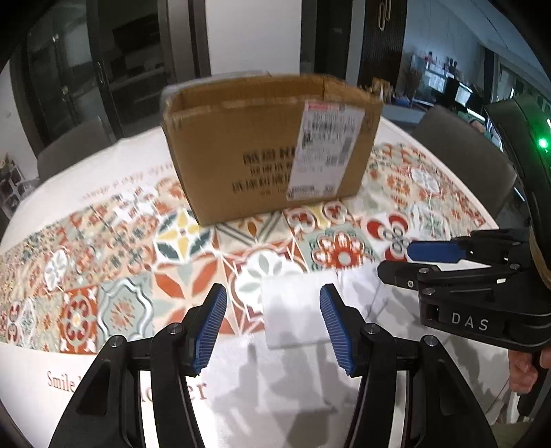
Input: Camera distance of the box located at (272, 145)? Round it. Answer in a sentence.
Output: Relative to the camera, the box located at (272, 145) sits at a depth of 20cm.
Input: Camera distance of the tabletop located at (114, 162)? Round it. Answer in a sentence.
Output: Relative to the camera, the tabletop located at (114, 162) sits at a depth of 40cm.
Input: Camera distance of the point at (247, 100)? Round it. Answer in a sentence.
Output: Relative to the camera, the point at (247, 100) sits at a depth of 27cm.
Input: Camera distance of the point at (138, 247)? Round it. Answer in a sentence.
Output: Relative to the camera, the point at (138, 247) sits at a depth of 25cm.
Input: Camera distance of the white cloth located at (293, 314)? Round it. Answer in a sentence.
Output: Relative to the camera, the white cloth located at (293, 314) sits at a depth of 20cm.
Input: Camera distance of the point at (298, 409)? Round it. Answer in a sentence.
Output: Relative to the camera, the point at (298, 409) sits at a depth of 14cm.
Input: delta depth the point at (272, 395) vs the point at (173, 357)? Round it. Answer in a sentence.
Output: The extra depth of the point at (272, 395) over the point at (173, 357) is 9cm.
